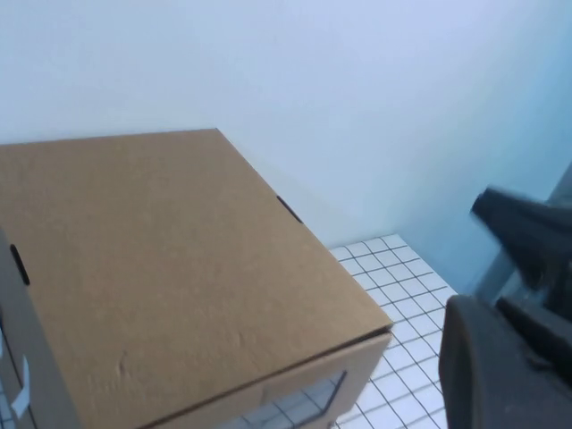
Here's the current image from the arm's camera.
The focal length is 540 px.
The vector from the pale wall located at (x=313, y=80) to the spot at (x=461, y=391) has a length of 27.8 inches.
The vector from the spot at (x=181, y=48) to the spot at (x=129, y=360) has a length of 14.7 inches.
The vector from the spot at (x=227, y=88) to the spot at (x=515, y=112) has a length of 24.3 inches.
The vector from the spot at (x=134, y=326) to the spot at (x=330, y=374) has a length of 6.7 inches.
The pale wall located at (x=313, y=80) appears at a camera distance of 29.5 inches.
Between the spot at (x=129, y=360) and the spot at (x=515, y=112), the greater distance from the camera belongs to the spot at (x=515, y=112).
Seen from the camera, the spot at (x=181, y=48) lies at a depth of 24.6 inches.
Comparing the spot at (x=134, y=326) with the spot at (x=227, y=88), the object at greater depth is the spot at (x=227, y=88).
